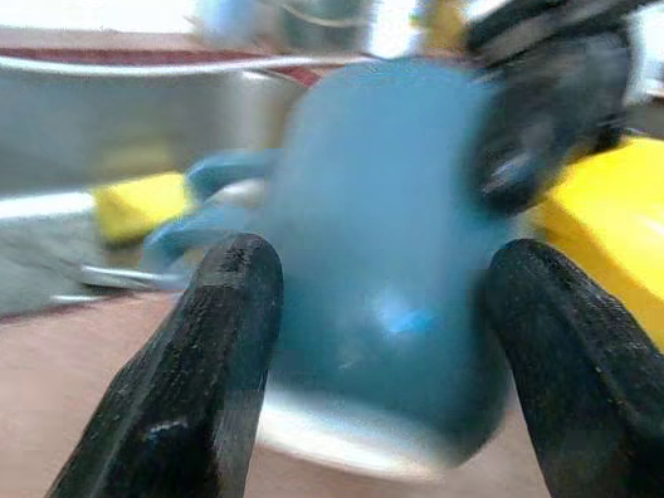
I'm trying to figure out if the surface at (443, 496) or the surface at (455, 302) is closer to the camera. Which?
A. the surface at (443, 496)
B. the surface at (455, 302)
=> B
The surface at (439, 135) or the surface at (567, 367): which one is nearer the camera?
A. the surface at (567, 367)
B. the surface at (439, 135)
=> A
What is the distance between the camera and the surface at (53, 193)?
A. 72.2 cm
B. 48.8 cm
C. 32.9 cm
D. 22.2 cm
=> B
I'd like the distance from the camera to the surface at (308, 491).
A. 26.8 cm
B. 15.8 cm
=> B
